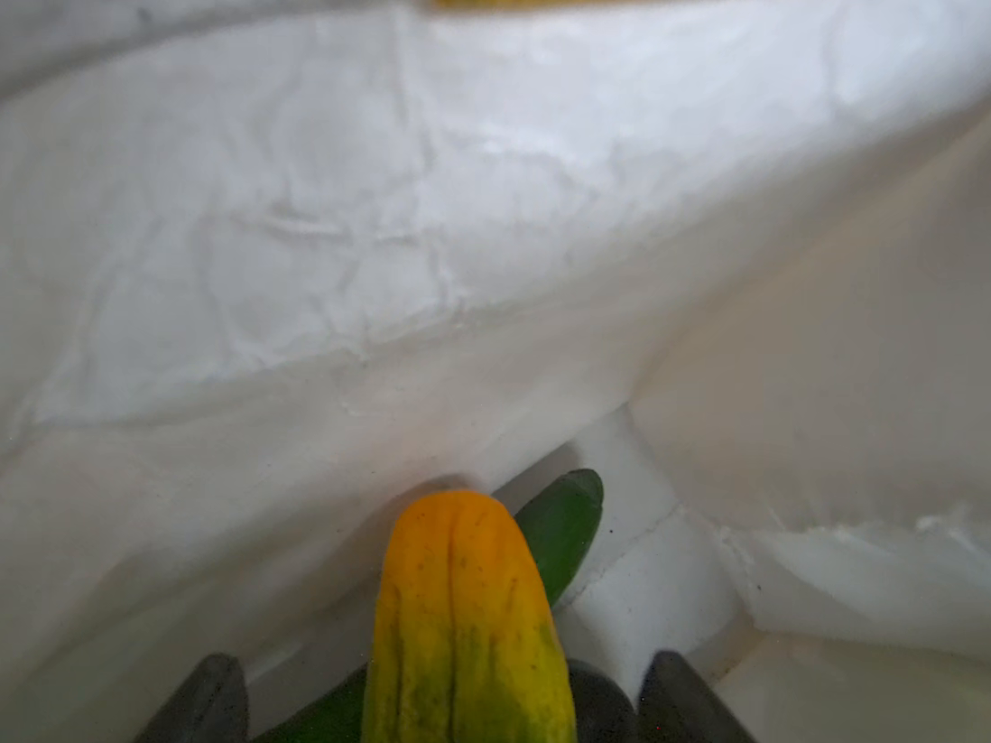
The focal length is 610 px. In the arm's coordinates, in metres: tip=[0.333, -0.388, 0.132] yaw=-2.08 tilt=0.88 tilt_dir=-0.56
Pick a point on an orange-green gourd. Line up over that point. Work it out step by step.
Orange-green gourd: pixel (465, 733)
Where the gripper would land: (432, 693)
Error right in the image ≈ 0.005 m
Error up in the image ≈ -0.005 m
Image right, in the arm's axes = (cos(yaw), sin(yaw)) = (cos(-2.08), sin(-2.08)) = (-0.487, -0.873)
Image up, in the arm's axes = (-sin(yaw), cos(yaw)) = (0.873, -0.487)
Move = error right × image right + error up × image up = 0.005 × (-0.487, -0.873) + (-0.005) × (0.873, -0.487) = (-0.007, -0.002) m
New position = tip + move = (0.333, -0.388) + (-0.007, -0.002) = (0.326, -0.390) m
Length of the move = √((-0.007)² + (-0.002)²) = 0.007 m
Lined up to begin with (within 0.02 m)? 0.007 < 0.02, so yes
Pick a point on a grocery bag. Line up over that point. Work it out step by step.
Grocery bag: pixel (236, 227)
Where the gripper would land: (432, 693)
Error right in the image ≈ -0.021 m
Error up in the image ≈ 0.038 m
Image right, in the arm's axes = (cos(yaw), sin(yaw)) = (cos(-2.08), sin(-2.08)) = (-0.487, -0.873)
Image up, in the arm's axes = (-sin(yaw), cos(yaw)) = (0.873, -0.487)
Move = error right × image right + error up × image up = -0.021 × (-0.487, -0.873) + 0.038 × (0.873, -0.487) = (0.043, 0.000) m
New position = tip + move = (0.333, -0.388) + (0.043, 0.000) = (0.376, -0.388) m
Length of the move = √(0.043² + 0.000²) = 0.043 m
Lined up to begin with (within 0.02 m)? 0.043 ≥ 0.02, so no
